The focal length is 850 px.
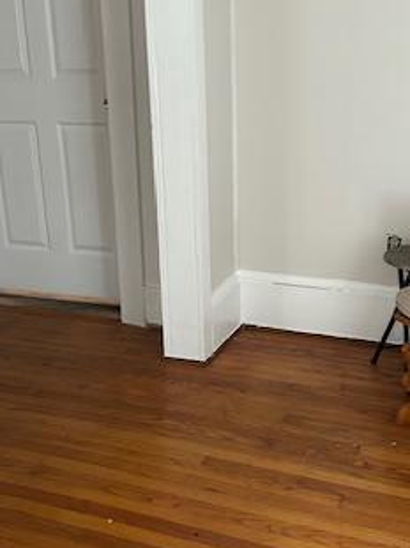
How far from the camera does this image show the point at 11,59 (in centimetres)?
375

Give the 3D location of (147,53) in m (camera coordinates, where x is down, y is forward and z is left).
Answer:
(-0.80, 3.12, 0.21)

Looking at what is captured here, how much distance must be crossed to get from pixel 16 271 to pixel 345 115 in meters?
1.76

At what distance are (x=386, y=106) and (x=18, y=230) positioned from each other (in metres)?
1.80

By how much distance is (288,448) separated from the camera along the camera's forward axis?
2694mm

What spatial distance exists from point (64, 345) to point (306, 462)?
1295mm

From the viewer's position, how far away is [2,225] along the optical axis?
402 centimetres

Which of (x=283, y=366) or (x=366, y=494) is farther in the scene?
(x=283, y=366)

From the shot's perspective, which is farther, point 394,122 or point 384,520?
point 394,122

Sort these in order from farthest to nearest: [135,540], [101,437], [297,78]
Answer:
[297,78] → [101,437] → [135,540]

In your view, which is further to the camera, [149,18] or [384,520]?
[149,18]

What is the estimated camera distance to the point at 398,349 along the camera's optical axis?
334cm

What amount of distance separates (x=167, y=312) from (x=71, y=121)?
3.40 feet

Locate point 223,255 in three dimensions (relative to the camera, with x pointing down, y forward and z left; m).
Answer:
(-0.07, 3.42, -0.07)

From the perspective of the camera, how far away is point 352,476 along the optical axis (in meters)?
2.54

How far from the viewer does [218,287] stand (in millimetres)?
3378

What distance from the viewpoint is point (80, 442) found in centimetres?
275

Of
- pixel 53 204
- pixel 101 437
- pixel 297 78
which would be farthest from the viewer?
pixel 53 204

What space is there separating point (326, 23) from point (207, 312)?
1.14 meters

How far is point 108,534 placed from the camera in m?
2.29

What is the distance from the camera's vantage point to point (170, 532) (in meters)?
2.29

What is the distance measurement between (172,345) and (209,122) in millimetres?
861

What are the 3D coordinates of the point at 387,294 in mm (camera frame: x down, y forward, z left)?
(80, 3349, -706)
